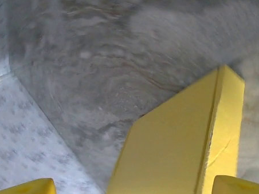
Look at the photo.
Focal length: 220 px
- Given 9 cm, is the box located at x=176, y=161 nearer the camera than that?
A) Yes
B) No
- B)
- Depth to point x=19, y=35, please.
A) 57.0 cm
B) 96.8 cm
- A)
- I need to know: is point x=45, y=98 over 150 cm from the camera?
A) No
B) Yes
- A)
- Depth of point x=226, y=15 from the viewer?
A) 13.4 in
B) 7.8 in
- B)
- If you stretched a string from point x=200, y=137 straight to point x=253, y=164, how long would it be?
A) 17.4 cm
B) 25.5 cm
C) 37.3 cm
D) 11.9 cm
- D)
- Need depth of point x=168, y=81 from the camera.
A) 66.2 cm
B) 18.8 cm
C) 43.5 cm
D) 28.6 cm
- D)
